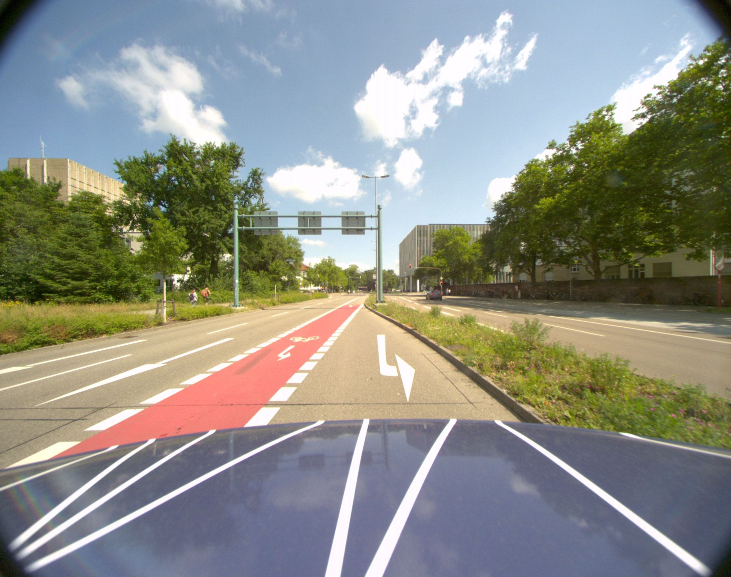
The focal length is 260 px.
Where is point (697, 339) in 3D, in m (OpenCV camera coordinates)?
(11.34, 1.65, 8.81)

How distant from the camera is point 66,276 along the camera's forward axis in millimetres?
17479

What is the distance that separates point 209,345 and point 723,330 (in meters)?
19.6

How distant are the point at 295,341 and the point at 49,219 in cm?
2954

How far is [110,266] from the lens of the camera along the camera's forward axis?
62.0 feet

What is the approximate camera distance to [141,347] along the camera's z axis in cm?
812

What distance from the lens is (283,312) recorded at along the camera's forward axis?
1881 centimetres

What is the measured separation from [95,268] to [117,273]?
1800 millimetres

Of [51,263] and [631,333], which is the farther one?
[51,263]

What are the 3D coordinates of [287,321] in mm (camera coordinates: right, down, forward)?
(-4242, 1614, 13675)

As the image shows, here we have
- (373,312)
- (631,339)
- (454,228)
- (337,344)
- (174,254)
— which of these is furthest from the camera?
(454,228)

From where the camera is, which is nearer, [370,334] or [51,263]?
[370,334]

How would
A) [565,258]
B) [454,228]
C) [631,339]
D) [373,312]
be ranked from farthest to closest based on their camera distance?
[454,228] → [565,258] → [373,312] → [631,339]

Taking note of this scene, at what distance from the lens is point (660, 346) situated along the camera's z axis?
23.9 ft

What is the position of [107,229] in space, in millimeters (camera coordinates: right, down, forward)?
(-25194, -5965, 24880)

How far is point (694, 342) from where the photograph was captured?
8.13 metres

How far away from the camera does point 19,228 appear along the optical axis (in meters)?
19.1

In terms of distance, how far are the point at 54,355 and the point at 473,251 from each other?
2220 inches

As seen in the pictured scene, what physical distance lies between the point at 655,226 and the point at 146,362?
1353 inches

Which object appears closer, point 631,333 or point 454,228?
point 631,333

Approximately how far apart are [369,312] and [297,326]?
649 centimetres

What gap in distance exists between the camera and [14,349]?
6.73m

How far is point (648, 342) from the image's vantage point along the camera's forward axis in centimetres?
794
